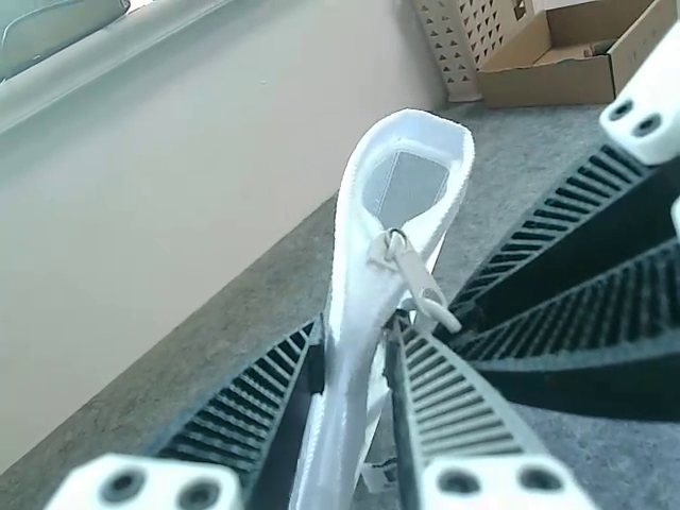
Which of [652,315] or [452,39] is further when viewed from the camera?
[452,39]

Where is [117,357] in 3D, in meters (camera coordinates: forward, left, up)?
(0.493, 0.229, -0.105)

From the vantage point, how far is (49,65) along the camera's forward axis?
416 millimetres

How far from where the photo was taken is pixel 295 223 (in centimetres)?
61.1

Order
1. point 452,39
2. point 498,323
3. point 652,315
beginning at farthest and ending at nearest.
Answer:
point 452,39 > point 498,323 > point 652,315

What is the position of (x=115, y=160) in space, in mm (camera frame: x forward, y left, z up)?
(482, 226, 94)

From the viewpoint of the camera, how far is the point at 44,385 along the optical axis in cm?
45.4

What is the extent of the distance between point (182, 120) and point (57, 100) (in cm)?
11.9

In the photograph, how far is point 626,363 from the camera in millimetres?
78

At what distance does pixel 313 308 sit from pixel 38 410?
0.281 meters

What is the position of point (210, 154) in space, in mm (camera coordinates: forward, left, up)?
(542, 147, 113)

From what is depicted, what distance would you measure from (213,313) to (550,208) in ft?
1.429

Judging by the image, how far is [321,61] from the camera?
591mm

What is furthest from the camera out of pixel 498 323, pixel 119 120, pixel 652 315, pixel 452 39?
pixel 452 39

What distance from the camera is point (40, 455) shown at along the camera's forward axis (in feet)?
1.451

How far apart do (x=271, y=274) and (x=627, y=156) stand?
435 mm

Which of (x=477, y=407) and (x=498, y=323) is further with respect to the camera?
(x=498, y=323)

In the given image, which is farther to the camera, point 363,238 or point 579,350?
point 363,238

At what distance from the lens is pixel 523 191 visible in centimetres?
44.0

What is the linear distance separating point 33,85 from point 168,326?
259 millimetres

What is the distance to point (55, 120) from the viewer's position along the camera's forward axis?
0.440m

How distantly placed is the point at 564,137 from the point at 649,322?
1.491ft

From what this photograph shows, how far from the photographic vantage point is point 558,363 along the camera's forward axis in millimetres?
89
